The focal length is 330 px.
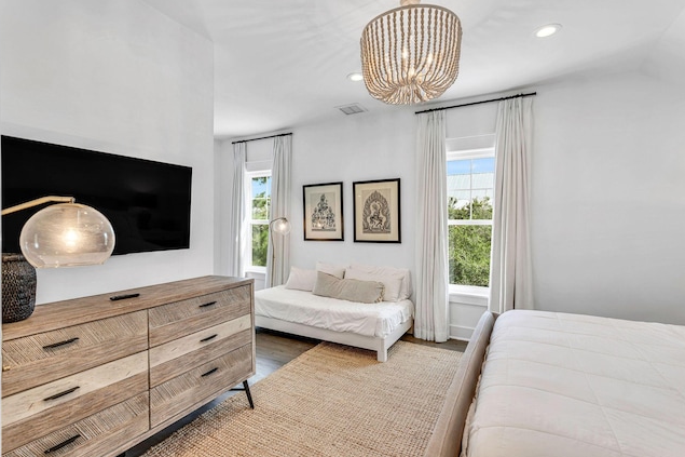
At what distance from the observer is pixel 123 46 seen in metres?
2.08

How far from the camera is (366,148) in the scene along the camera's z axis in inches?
173

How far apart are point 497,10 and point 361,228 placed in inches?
109

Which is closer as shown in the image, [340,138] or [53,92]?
[53,92]

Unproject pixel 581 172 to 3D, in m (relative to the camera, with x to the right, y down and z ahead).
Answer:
(2.42, -0.57, 3.30)

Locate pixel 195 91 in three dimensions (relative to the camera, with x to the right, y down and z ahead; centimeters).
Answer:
(-115, -107, 255)

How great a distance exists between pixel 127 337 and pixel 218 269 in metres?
4.05

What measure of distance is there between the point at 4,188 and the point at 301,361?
2.61 metres

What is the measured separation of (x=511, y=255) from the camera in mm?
3489

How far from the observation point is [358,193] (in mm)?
4434

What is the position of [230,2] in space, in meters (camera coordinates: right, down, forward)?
(-0.74, -1.48, 2.15)

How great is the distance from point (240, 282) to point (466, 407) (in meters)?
1.65

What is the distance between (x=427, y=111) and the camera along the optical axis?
395cm

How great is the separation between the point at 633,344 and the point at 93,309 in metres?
3.00

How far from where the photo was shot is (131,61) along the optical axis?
212 cm

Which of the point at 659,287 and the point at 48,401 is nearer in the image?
the point at 48,401

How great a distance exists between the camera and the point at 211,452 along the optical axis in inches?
78.8

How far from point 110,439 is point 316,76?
10.3ft

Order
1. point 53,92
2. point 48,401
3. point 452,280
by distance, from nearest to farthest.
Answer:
1. point 48,401
2. point 53,92
3. point 452,280

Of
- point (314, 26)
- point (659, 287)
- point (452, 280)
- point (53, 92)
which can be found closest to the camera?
point (53, 92)

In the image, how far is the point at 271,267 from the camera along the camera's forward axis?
503 centimetres

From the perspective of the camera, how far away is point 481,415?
4.35ft

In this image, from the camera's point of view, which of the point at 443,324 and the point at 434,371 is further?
the point at 443,324
